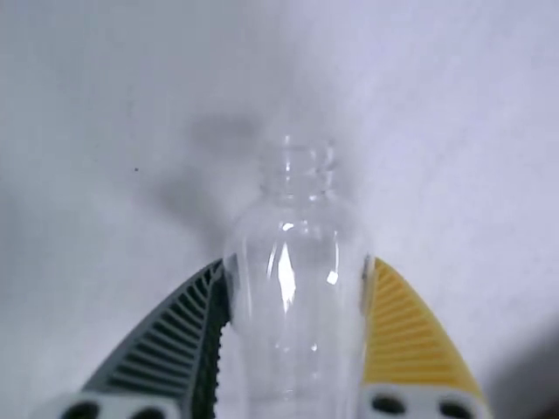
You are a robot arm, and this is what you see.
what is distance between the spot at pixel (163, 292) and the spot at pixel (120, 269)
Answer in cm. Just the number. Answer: 1.6
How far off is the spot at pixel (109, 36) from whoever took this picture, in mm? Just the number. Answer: 109
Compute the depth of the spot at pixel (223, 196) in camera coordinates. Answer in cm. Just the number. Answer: 12.6
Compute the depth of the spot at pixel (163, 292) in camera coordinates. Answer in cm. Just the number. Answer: 13.6
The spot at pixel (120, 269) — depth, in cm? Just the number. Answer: 13.2
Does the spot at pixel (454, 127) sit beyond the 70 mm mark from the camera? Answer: Yes
